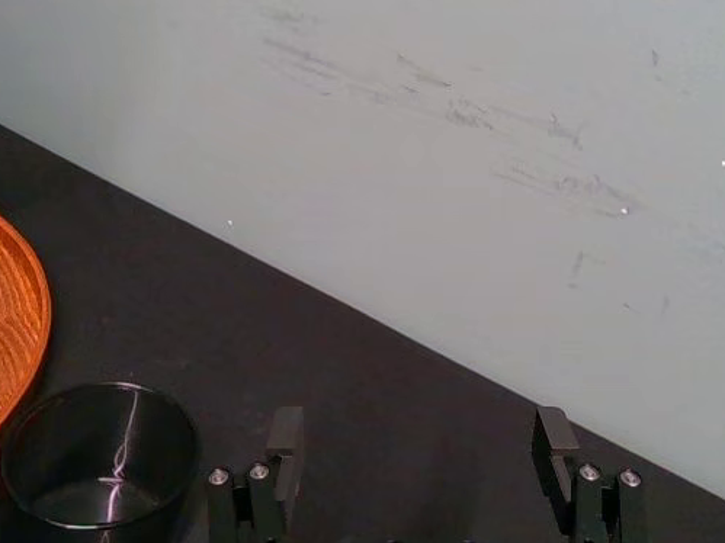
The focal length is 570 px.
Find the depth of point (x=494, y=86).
I'd estimate 36.1 centimetres.
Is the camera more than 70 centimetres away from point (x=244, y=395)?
nope
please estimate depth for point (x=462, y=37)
Roughly 35.6 centimetres from the viewpoint.
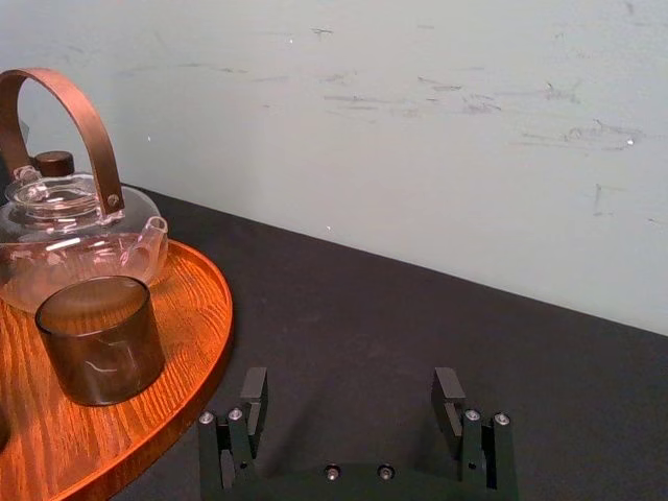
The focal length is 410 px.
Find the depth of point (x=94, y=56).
I'd estimate 55.5 centimetres.
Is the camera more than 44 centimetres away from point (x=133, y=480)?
nope
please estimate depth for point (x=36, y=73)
Roughly 28.9 centimetres from the viewpoint.
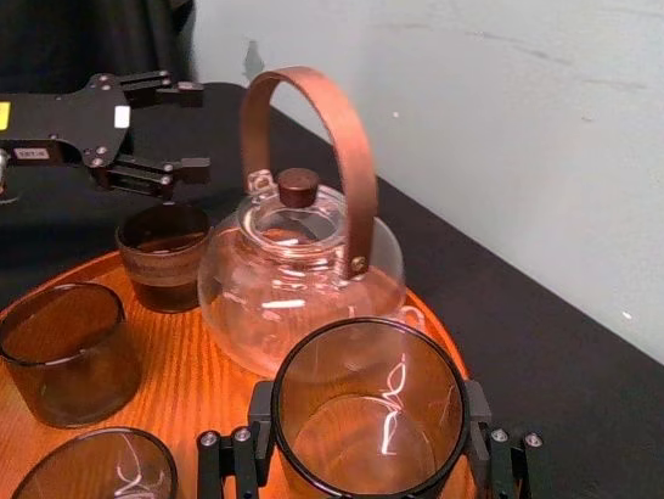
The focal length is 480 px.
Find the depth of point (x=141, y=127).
I'd estimate 66.1 centimetres.
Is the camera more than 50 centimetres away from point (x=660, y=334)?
nope
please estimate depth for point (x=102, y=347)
Roughly 26.8 centimetres from the viewpoint.
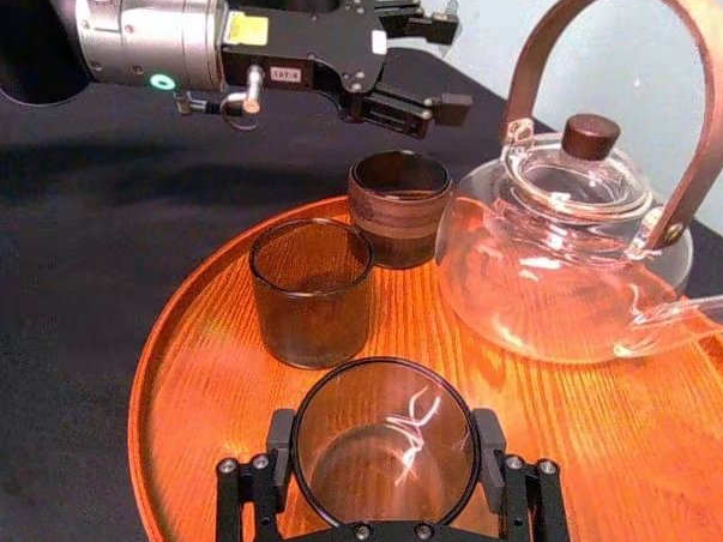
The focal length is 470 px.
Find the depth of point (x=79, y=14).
I'd estimate 26.0 centimetres.
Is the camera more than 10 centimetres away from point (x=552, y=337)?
yep
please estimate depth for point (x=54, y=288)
Roughly 31.6 centimetres from the viewpoint.
